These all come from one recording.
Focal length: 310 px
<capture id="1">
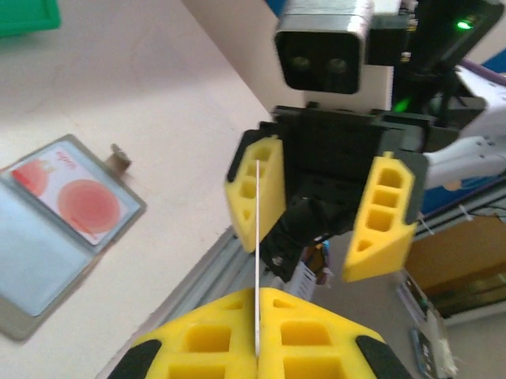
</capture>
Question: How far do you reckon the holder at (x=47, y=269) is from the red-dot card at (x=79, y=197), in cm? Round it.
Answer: 7 cm

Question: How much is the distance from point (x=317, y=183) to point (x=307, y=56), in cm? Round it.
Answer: 9 cm

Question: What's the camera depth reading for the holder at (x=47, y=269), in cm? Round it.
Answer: 23 cm

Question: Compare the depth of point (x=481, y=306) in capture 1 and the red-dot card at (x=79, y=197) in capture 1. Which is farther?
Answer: Point (x=481, y=306) in capture 1

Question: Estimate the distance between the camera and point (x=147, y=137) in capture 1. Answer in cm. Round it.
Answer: 38 cm

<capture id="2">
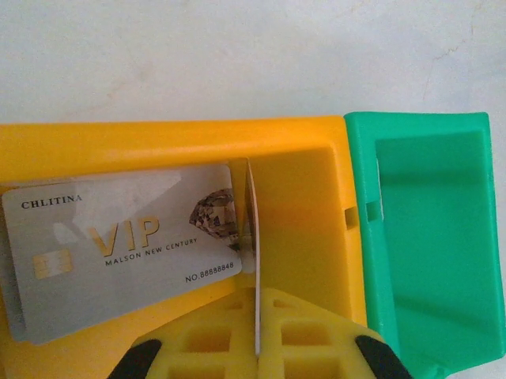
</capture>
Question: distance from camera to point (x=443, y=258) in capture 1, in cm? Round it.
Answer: 97 cm

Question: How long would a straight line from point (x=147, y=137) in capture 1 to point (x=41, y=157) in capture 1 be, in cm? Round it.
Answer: 14 cm

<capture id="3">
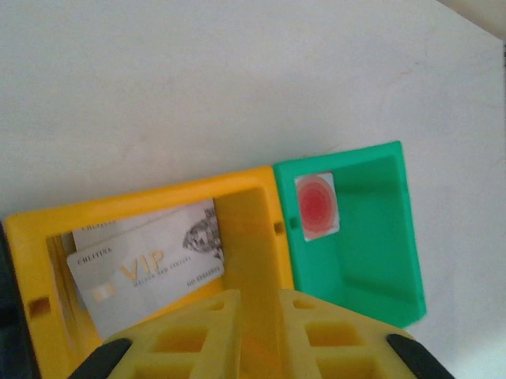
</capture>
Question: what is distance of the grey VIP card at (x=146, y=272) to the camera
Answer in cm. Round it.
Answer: 19 cm

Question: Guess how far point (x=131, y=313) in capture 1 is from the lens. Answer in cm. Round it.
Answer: 26 cm

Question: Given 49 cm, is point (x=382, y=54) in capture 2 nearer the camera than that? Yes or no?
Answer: Yes

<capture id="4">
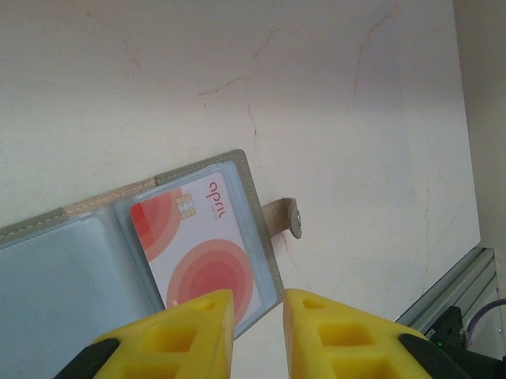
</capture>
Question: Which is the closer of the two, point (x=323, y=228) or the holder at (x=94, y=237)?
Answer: The holder at (x=94, y=237)

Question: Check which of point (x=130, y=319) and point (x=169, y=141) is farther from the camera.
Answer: Point (x=169, y=141)

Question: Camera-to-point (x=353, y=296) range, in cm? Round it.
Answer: 26 cm

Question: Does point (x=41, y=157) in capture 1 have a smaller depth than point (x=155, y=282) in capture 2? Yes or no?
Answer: No

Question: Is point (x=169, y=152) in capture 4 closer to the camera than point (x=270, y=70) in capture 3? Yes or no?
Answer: Yes

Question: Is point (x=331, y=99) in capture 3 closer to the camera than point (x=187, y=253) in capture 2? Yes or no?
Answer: No

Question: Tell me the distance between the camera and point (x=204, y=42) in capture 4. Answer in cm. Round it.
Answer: 18 cm

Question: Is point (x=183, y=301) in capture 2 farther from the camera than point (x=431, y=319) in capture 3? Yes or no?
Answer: No

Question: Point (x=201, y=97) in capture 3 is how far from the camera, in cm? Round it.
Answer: 23 cm

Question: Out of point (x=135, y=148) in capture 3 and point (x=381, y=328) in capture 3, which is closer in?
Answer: Point (x=381, y=328) in capture 3

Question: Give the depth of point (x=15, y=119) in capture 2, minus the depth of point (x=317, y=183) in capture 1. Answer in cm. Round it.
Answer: -10 cm

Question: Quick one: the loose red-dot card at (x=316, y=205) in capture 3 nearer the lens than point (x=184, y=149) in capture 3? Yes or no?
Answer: No

